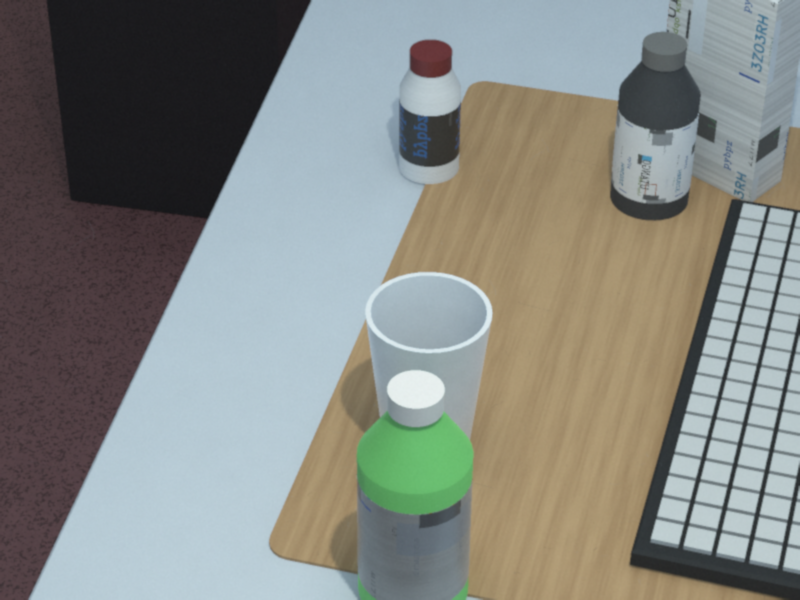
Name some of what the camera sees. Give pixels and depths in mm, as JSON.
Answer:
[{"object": "cup", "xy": [431, 325], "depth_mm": 1216}]

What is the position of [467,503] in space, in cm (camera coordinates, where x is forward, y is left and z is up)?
(108.7, -3.6, -11.0)

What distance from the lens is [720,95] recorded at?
1.405m

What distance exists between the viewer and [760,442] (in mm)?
1218

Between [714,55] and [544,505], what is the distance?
373 mm

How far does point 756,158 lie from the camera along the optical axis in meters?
1.409

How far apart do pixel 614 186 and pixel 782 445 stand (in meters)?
0.279

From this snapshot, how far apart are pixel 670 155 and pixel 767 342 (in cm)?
16.6

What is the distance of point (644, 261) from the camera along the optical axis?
1.383 meters

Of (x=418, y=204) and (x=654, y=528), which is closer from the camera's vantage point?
(x=654, y=528)

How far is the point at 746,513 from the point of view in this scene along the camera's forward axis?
46.20 inches

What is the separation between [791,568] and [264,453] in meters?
0.325

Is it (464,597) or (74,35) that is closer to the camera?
(464,597)

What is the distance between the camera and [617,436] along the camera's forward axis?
1246 millimetres

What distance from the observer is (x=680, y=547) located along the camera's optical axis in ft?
3.785

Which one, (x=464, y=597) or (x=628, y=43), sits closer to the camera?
(x=464, y=597)

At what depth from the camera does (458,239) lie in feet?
4.597

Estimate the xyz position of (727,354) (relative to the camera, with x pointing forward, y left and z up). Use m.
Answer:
(1.281, -0.209, -0.035)
